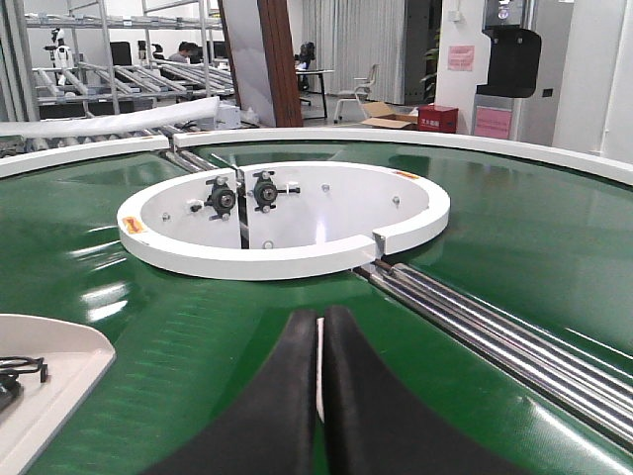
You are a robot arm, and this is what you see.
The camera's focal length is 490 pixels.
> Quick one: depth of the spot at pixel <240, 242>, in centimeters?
121.8 cm
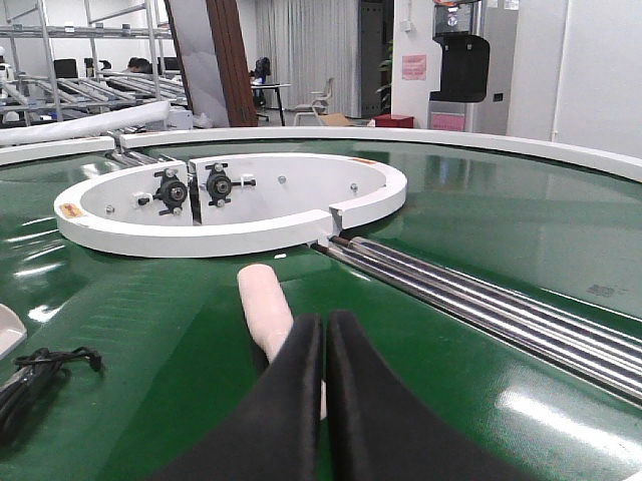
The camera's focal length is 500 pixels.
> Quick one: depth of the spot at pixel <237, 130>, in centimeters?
174.2 cm
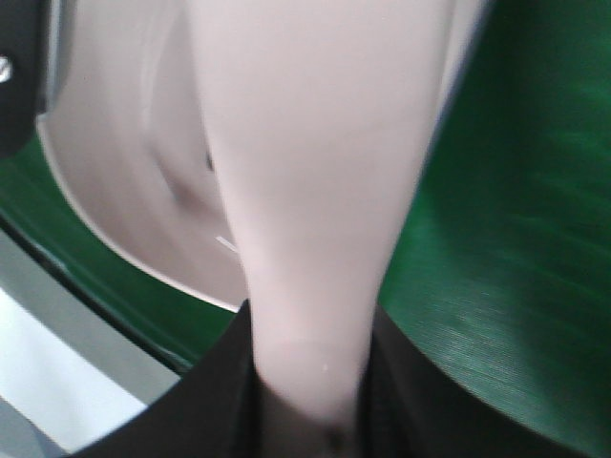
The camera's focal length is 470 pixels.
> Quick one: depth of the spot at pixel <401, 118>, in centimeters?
8.7 cm
